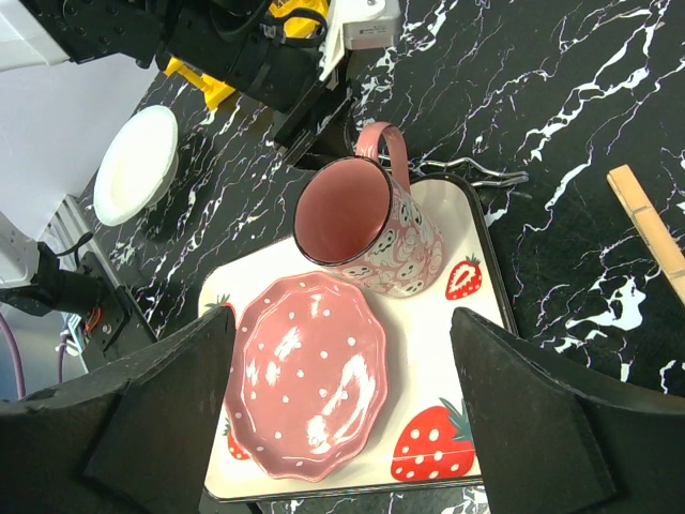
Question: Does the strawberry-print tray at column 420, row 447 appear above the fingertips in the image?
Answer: No.

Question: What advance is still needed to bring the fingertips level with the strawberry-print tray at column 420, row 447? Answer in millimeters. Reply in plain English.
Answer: The strawberry-print tray at column 420, row 447 lies ahead of the gripper tips, along the gripper axis, by 24 millimeters.

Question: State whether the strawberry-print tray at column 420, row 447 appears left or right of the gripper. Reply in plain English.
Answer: Measured against the claw, the strawberry-print tray at column 420, row 447 lies right.

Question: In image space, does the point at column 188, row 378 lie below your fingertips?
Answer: Yes.

